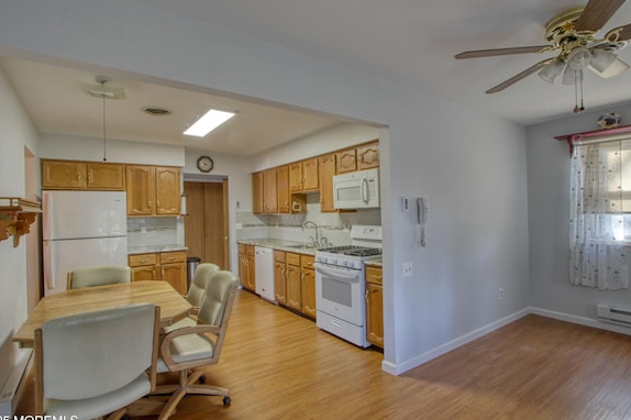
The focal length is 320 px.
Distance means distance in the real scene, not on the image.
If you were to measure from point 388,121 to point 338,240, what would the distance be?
2.30 metres

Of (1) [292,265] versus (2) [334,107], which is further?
(1) [292,265]

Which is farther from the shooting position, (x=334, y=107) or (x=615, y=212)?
(x=615, y=212)

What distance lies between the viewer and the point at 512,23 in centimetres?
188

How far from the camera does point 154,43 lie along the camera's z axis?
1700 millimetres

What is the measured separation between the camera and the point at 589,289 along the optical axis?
3.73 metres

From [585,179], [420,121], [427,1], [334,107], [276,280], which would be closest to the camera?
[427,1]

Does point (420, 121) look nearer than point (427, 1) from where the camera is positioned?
No

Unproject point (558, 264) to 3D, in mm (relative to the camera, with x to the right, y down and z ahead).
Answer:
(3054, 681, 3992)

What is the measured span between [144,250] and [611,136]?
606 cm

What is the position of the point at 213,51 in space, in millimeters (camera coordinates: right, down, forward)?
(-589, -924, 1884)

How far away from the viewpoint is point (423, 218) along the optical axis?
2.93m

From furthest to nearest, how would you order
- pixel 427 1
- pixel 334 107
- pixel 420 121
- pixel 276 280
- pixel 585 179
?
1. pixel 276 280
2. pixel 585 179
3. pixel 420 121
4. pixel 334 107
5. pixel 427 1

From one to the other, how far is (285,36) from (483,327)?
3535 mm

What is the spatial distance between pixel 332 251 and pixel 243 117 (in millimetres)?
1842

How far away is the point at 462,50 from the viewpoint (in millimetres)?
2175

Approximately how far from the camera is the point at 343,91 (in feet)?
8.08

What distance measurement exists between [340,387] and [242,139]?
3.45 meters

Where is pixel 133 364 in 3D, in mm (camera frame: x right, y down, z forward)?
(-995, 845, 1798)

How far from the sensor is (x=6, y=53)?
1.41 metres

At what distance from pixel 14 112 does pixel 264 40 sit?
2.35 metres

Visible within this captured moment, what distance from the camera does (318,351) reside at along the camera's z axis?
328 centimetres

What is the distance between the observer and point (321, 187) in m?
4.41
